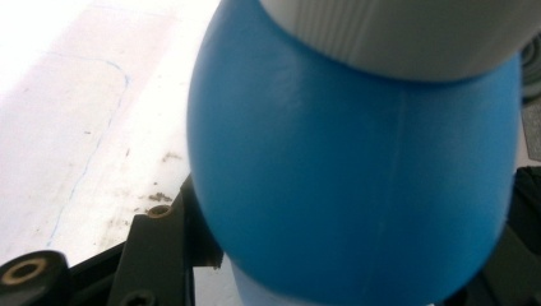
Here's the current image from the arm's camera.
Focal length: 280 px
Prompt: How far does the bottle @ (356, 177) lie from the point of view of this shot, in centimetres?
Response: About 5.3 cm.

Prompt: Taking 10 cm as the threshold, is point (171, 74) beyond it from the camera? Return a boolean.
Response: True

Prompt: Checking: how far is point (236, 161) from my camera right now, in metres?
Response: About 0.062 m.

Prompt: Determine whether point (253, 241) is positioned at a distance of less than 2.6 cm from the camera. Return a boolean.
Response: False

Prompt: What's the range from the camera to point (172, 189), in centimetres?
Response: About 20.3 cm.

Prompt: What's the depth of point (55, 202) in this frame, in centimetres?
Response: About 19.4 cm.

